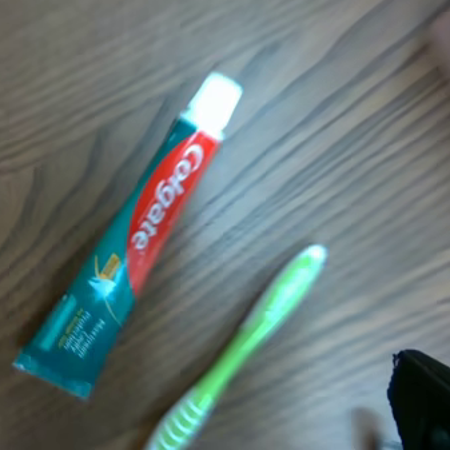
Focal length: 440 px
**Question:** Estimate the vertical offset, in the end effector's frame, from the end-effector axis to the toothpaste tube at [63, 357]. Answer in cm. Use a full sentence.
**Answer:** The up/down offset of the toothpaste tube at [63, 357] from the tool axis, in the gripper frame, is 6.4 cm down.

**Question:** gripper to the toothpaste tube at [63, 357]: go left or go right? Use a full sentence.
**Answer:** To grasp the toothpaste tube at [63, 357], the jaws have to slide left.

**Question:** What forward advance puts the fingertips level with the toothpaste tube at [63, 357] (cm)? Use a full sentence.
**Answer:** The approach-axis offset between the TCP and the toothpaste tube at [63, 357] is 6.6 cm.

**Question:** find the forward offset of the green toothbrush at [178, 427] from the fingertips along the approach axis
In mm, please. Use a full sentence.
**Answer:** The gripper's remaining advance to be level with the green toothbrush at [178, 427] is 54 mm.

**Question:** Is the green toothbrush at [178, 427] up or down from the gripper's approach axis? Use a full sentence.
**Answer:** For pointing at the green toothbrush at [178, 427], the required vertical shift in the gripper's own frame is down.

